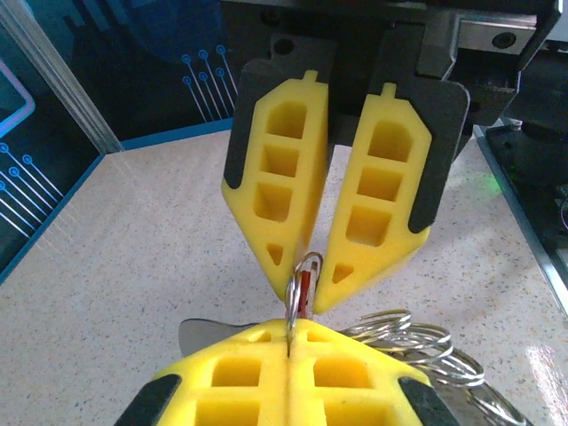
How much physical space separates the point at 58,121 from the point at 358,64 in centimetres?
78.3

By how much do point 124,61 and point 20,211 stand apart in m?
0.342

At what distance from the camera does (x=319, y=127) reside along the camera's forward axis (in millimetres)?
98

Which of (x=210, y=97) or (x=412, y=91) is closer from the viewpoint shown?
(x=412, y=91)

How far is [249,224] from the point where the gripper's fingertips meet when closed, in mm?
34

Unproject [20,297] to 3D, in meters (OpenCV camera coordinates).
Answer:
(-0.376, 0.122, 0.488)

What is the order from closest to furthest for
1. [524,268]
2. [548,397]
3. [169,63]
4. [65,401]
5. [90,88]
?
[548,397]
[524,268]
[65,401]
[169,63]
[90,88]

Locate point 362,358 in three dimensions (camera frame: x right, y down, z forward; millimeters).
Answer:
(16, 30, 70)

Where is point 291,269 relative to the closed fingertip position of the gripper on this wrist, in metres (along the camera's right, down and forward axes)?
(0.001, -0.018, 0.007)

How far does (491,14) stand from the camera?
9.8cm

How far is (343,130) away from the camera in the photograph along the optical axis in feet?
0.468

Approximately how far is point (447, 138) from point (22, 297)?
0.591 metres

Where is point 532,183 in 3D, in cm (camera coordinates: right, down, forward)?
(26.9, -3.1, 36.9)

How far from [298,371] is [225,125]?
0.684 meters

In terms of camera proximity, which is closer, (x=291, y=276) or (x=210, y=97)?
(x=291, y=276)

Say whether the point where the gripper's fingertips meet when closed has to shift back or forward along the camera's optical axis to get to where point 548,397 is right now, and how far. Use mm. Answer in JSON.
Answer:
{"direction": "forward", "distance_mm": 151}

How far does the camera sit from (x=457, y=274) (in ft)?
1.082

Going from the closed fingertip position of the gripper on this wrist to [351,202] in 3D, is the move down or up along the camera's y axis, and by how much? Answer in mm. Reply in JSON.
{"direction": "up", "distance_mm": 37}

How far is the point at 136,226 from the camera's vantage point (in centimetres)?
53.5

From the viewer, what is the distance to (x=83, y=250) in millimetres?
527

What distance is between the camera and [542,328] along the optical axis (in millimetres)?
276

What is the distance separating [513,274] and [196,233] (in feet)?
1.226

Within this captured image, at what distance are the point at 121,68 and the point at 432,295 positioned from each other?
699 mm

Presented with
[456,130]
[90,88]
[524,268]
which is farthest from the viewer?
[90,88]

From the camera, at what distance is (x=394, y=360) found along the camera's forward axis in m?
0.069

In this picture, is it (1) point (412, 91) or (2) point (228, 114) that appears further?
(2) point (228, 114)

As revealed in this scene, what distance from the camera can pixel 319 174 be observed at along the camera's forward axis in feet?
0.373
